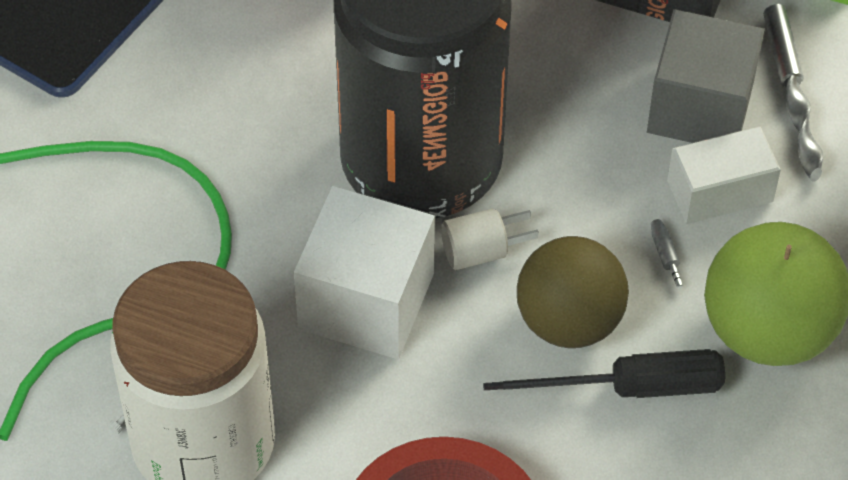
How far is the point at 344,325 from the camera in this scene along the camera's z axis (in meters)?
1.19

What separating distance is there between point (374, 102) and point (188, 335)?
16.8 centimetres

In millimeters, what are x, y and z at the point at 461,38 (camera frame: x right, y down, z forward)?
(18, -96, 1122)

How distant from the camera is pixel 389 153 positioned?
1194mm

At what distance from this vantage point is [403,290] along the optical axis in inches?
45.54

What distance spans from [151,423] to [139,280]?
2.63 inches

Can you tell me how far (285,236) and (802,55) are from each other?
30.8cm

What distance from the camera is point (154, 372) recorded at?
3.471 feet

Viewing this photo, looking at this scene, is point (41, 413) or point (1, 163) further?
point (1, 163)

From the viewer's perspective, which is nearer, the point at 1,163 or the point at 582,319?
the point at 582,319

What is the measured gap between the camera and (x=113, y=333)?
1.07 meters

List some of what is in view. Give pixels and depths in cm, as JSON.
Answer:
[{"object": "ball", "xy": [572, 292], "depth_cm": 115.9}, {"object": "cube", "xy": [703, 78], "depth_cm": 123.5}]

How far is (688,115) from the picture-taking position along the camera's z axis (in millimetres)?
1253

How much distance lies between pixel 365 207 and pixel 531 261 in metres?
0.09

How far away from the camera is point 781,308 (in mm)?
1146

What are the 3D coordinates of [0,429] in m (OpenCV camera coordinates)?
(-0.211, 0.094, 1.170)

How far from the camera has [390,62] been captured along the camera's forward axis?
1.13 metres

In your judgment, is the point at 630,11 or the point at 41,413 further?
the point at 630,11
